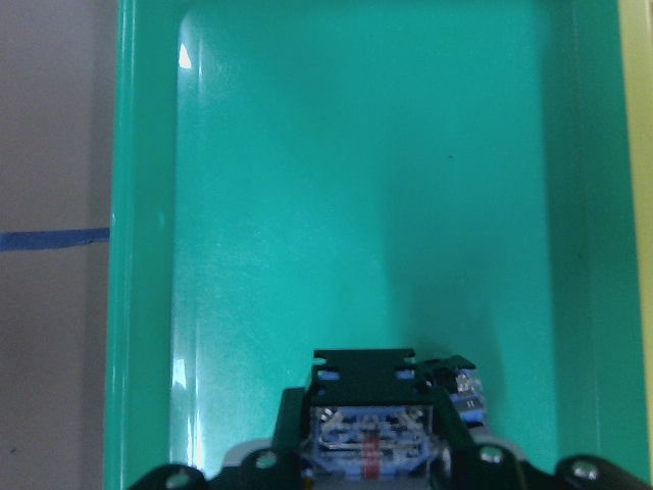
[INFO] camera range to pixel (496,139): 0.23 m
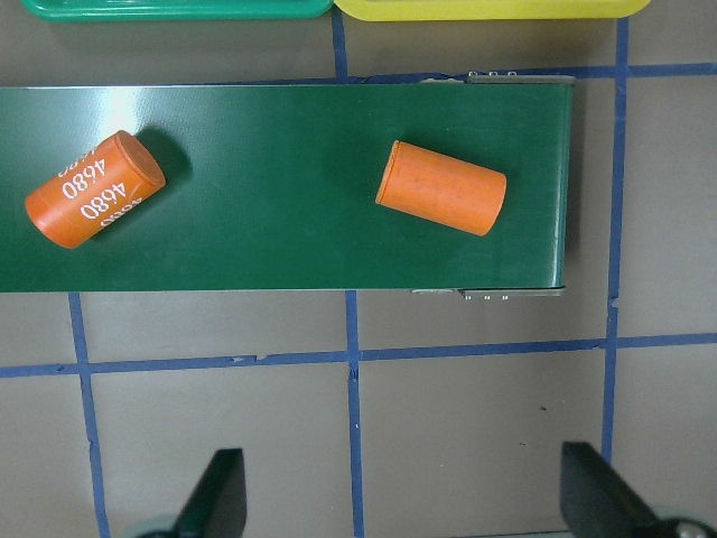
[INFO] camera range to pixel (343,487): 0.50 m
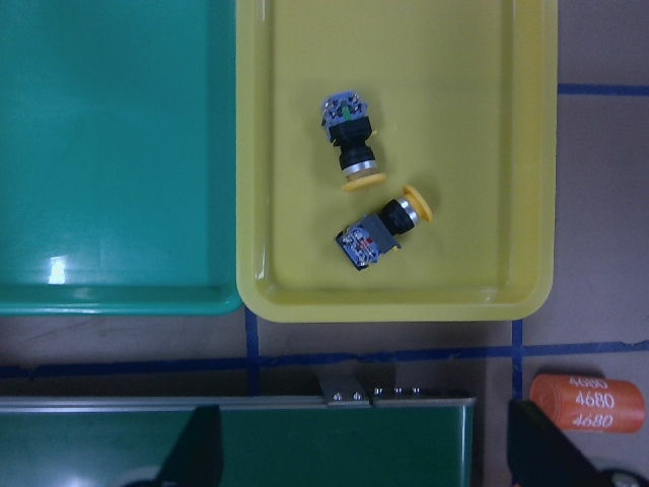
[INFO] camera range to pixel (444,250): 0.42 m
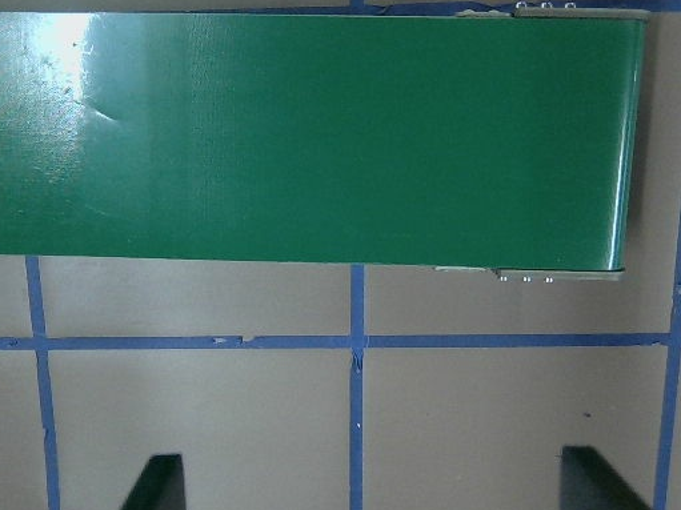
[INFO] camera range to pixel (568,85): 0.37 m
